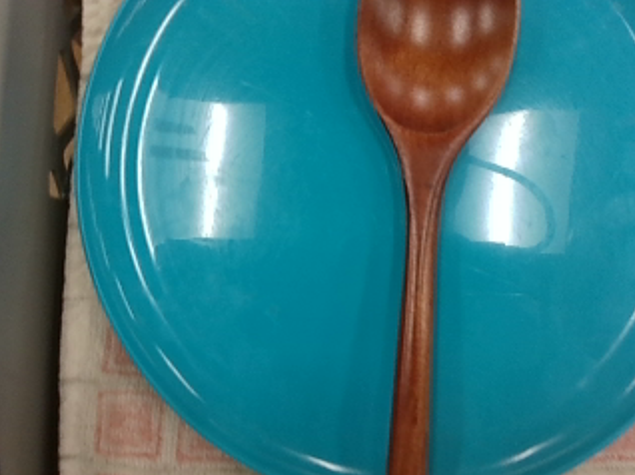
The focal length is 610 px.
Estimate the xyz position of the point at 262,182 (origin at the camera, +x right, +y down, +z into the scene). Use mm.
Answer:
(-15, -15, 171)

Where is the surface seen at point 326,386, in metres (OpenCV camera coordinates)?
(0.002, 0.040, 0.165)

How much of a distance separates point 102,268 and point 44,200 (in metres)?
0.027

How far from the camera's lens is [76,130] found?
0.170m

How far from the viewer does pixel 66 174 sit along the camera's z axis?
0.587ft

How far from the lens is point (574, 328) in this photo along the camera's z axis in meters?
0.165

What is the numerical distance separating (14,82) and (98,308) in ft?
0.207

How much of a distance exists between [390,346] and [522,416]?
1.54 inches

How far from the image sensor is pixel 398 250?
0.168 m

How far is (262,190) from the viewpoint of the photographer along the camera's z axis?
0.171 metres

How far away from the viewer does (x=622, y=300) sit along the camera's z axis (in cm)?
16.5

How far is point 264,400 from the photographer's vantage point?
16.4 cm

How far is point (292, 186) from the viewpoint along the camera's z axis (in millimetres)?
171

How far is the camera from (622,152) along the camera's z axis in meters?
0.169

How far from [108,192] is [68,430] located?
66 millimetres

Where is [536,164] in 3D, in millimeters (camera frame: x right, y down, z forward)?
(61, -20, 169)

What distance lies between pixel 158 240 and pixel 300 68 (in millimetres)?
62

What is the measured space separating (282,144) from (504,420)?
96 mm
